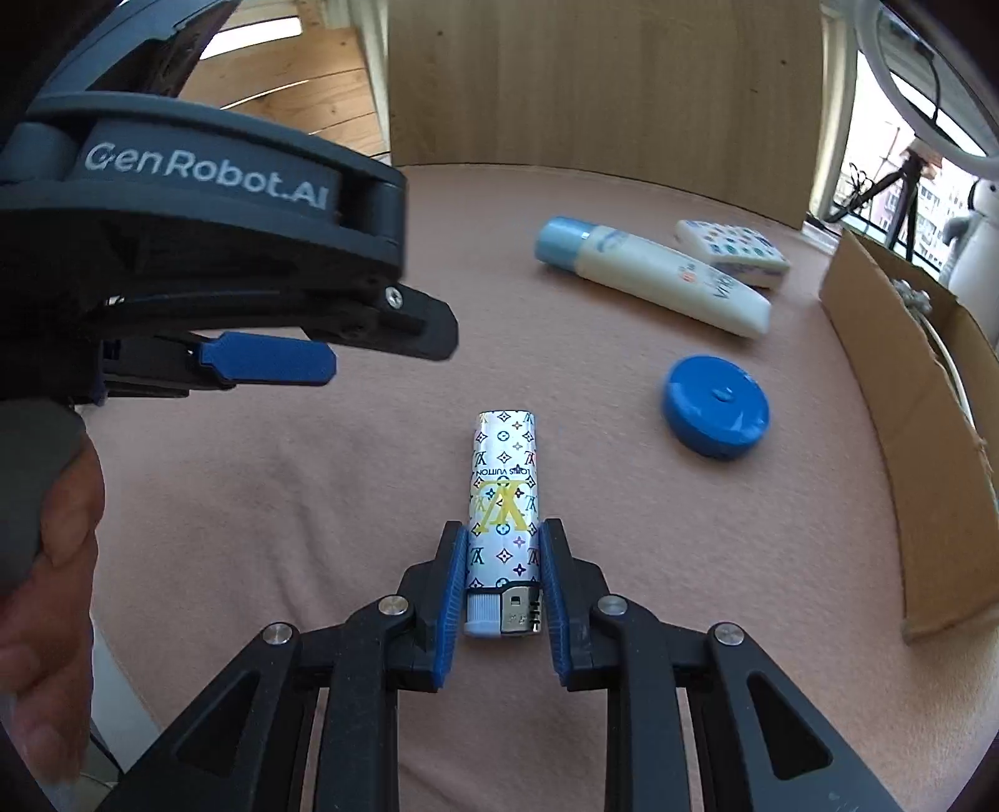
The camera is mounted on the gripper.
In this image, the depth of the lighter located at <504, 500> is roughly 5 inches.
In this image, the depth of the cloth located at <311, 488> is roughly 6 inches.
